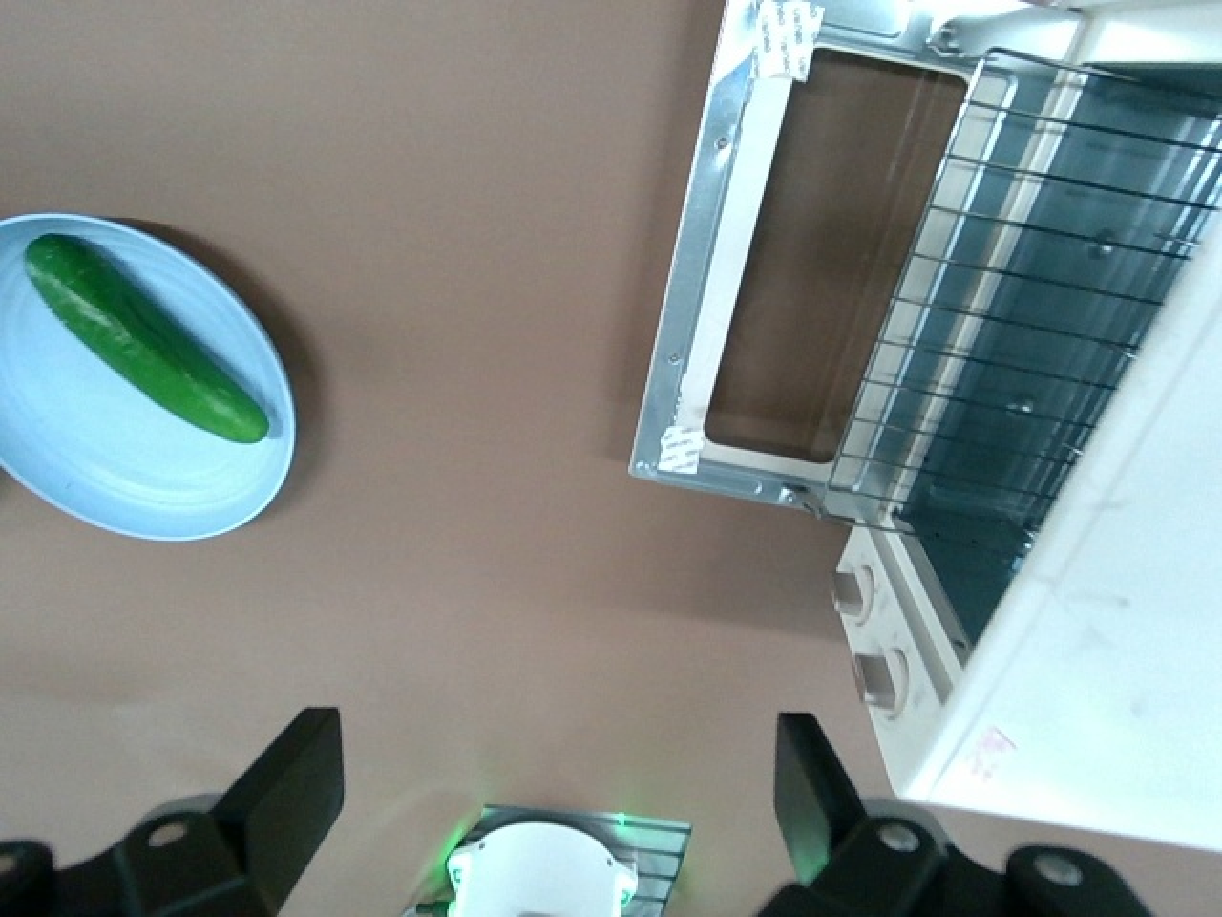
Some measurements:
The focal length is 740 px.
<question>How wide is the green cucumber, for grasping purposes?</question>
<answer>4.4 cm</answer>
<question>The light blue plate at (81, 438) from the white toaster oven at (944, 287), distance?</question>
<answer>56.9 cm</answer>
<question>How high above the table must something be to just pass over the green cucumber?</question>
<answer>4.4 cm</answer>
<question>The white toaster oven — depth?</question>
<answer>40.7 cm</answer>
